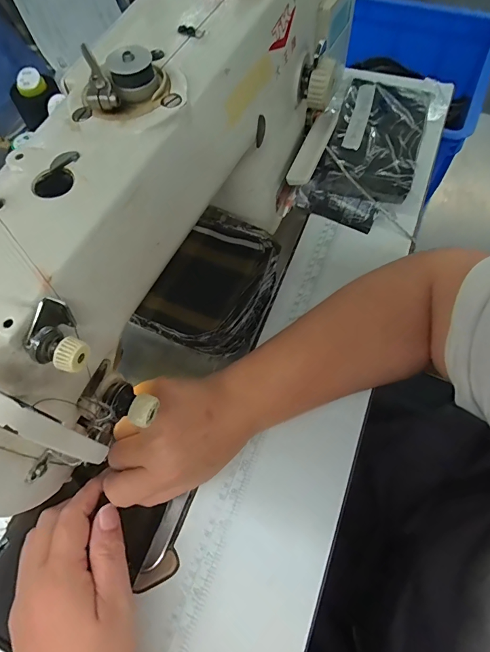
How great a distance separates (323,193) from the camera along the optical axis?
43.1 centimetres

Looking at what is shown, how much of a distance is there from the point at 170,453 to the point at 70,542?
8.3 cm

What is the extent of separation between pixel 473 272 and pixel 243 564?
0.283m

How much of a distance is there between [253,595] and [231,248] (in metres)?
0.292

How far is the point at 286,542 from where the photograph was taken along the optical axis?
12.46 inches

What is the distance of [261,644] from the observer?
291mm

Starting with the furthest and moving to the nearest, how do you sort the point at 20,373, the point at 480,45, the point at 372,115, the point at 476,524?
the point at 480,45, the point at 372,115, the point at 476,524, the point at 20,373

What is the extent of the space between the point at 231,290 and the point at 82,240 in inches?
7.10

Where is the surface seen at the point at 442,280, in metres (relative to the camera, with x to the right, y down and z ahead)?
(0.154, -0.035, 0.308)

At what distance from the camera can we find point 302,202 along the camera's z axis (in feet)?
1.473

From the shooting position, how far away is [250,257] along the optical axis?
14.40 inches

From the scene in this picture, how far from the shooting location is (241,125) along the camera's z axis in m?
0.286

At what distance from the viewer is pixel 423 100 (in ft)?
1.376

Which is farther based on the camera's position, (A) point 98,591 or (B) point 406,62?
(B) point 406,62

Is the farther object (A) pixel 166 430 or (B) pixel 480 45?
(B) pixel 480 45

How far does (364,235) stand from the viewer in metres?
0.437

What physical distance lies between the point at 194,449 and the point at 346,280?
0.238m

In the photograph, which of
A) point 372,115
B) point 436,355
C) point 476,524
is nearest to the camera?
point 476,524

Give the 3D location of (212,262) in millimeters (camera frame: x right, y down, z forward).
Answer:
(-31, -60, 375)

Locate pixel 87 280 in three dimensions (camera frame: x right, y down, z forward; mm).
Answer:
(-79, -23, 198)

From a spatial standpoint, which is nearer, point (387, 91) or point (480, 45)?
point (387, 91)

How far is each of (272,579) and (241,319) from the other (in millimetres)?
207

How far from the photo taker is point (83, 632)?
23.2 cm
